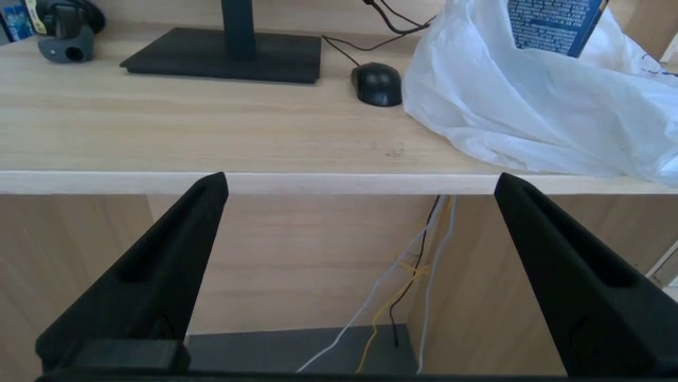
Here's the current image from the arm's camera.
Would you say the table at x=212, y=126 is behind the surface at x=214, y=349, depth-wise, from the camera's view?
no
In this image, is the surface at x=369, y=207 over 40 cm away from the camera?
yes
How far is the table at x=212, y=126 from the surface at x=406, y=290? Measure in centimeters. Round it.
I get 91 cm.
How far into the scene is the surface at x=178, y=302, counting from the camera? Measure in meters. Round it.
Roughly 0.09 m from the viewpoint.
